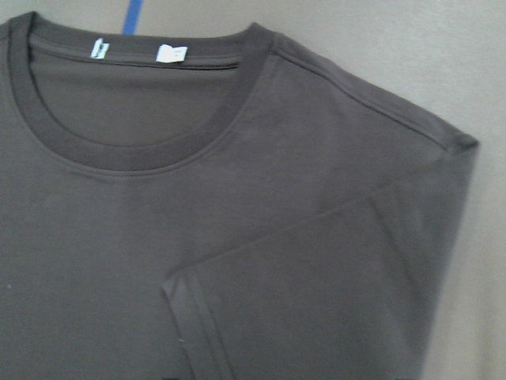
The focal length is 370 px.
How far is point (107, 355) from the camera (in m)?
0.23
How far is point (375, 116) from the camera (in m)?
0.23
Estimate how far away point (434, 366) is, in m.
0.20
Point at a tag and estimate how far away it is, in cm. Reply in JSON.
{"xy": [168, 55], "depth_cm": 25.5}
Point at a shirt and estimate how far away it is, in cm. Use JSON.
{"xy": [227, 209], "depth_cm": 23.3}
